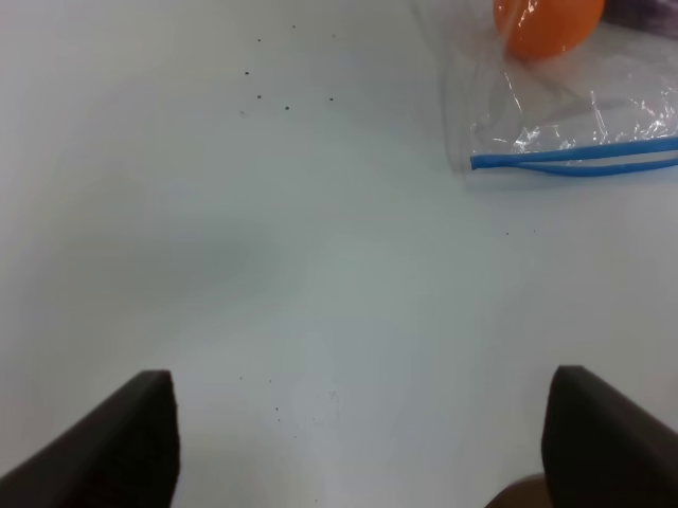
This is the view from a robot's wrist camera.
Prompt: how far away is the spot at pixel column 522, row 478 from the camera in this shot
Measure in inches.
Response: 13.3 in.

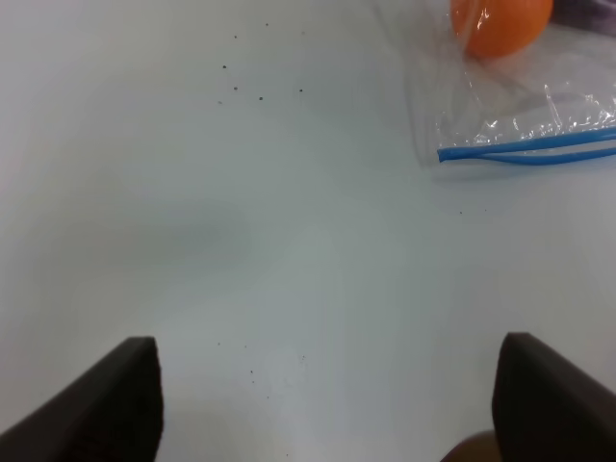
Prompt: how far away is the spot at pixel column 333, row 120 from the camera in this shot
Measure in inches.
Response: 19.1 in.

